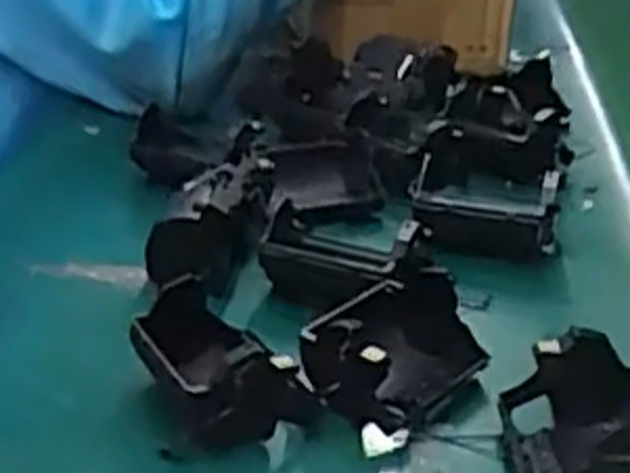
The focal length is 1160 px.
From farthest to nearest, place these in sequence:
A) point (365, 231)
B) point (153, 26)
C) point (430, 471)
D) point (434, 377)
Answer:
1. point (153, 26)
2. point (365, 231)
3. point (434, 377)
4. point (430, 471)

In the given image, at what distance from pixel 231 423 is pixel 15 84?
495mm

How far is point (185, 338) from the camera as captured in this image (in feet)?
1.420

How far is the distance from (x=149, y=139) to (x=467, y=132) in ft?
0.624

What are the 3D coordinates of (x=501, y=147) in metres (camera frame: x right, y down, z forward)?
(0.106, -0.050, 0.677)

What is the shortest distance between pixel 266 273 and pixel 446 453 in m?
0.147

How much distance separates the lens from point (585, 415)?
0.439 m

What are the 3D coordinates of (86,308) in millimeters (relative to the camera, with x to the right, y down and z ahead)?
(-104, 33, 526)

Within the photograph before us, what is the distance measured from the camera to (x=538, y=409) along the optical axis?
0.447 meters

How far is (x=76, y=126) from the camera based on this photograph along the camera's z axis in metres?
0.787

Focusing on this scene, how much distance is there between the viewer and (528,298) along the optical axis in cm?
56.3

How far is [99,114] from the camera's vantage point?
2.595ft

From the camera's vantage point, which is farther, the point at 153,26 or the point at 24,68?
the point at 24,68

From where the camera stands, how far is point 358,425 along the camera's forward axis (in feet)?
1.445

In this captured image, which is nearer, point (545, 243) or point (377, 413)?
point (377, 413)

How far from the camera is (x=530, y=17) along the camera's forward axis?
1.235 m

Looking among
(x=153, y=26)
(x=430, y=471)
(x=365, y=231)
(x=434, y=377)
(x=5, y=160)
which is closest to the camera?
(x=430, y=471)

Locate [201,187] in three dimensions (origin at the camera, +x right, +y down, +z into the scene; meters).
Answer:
(-0.054, -0.023, 0.555)

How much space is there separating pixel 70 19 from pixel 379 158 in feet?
0.838

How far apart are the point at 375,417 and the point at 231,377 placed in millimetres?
63

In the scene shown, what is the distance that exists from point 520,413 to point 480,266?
0.142 metres

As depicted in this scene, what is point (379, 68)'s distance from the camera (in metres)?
0.798

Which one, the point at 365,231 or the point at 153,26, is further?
the point at 153,26
